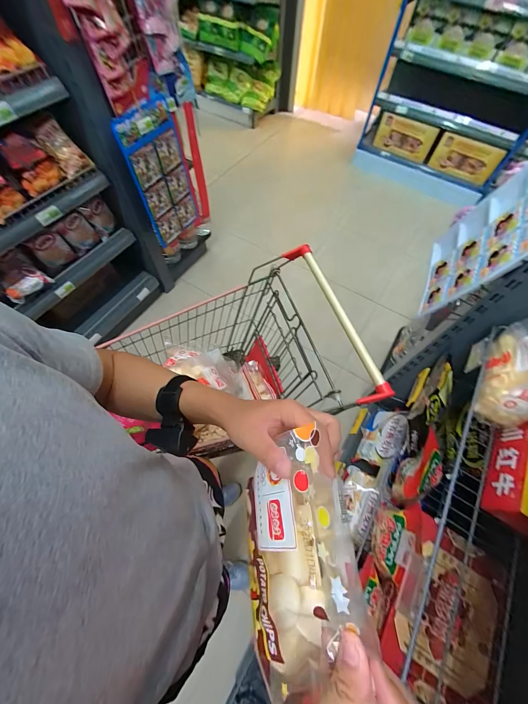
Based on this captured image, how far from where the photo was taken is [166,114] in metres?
1.154

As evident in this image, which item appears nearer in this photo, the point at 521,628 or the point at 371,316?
the point at 521,628

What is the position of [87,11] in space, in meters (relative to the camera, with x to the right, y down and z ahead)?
(-0.506, -0.976, 0.767)

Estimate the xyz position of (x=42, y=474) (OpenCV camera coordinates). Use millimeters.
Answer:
(-155, 86, 187)

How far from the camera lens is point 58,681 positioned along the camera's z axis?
0.160 meters

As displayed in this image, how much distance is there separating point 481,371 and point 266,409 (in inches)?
25.71

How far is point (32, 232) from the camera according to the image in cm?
106.7

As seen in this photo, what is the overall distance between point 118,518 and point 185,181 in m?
1.621

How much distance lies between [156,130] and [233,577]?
1945 millimetres

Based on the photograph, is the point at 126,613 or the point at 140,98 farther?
the point at 140,98

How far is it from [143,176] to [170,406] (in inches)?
49.77

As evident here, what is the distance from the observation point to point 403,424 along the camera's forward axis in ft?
3.832

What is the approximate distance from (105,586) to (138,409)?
20.8cm

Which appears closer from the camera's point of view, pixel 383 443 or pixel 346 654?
pixel 346 654

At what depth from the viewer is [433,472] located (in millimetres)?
762

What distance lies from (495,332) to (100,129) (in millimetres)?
1515

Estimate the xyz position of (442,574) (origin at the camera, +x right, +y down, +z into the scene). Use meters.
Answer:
(0.500, 0.624, 0.751)

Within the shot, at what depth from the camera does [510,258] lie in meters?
0.595

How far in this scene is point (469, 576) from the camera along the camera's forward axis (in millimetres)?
761

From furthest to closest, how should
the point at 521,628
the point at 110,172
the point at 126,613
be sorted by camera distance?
the point at 110,172, the point at 521,628, the point at 126,613

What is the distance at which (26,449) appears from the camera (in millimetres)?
185

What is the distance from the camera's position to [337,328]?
6.027 ft

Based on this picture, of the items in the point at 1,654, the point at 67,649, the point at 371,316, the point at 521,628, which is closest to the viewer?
the point at 1,654
